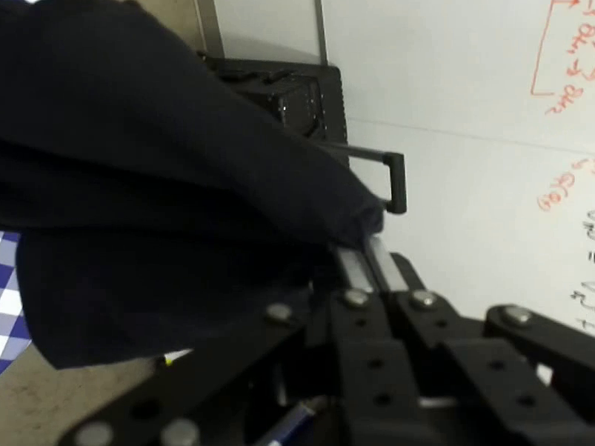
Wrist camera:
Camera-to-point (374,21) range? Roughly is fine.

1.5m.

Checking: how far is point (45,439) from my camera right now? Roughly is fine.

1.9m.

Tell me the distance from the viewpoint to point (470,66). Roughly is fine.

1.4m.

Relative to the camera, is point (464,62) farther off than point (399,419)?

Yes.

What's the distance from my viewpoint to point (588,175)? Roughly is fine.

1.3m.

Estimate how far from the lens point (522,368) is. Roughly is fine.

0.1m.

